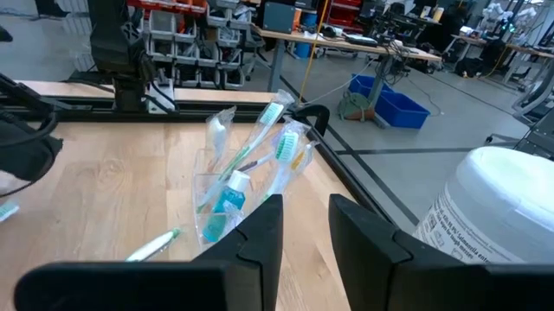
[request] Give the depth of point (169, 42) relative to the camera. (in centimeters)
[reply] 195.6
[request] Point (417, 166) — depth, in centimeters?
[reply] 236.6
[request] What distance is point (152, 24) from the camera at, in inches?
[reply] 74.9
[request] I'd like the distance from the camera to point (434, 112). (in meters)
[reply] 3.603
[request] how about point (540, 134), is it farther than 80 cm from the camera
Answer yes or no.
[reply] Yes
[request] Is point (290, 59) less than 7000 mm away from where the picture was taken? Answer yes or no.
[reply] Yes
